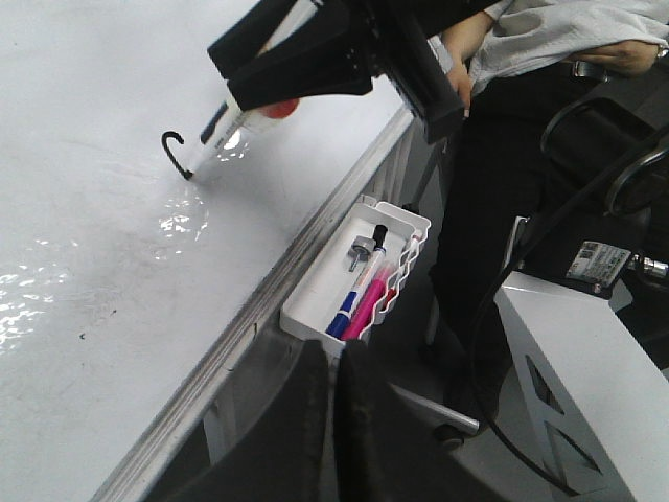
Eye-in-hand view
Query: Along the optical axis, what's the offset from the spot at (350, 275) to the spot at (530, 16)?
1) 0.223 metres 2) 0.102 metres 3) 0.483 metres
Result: 3)
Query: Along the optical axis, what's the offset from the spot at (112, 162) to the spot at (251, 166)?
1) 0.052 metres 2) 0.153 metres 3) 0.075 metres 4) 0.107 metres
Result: 3)
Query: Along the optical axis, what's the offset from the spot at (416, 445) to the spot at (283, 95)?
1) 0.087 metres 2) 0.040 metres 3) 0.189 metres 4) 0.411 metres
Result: 3)
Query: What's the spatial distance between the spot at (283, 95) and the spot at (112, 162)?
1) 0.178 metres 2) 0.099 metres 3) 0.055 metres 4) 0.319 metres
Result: 2)
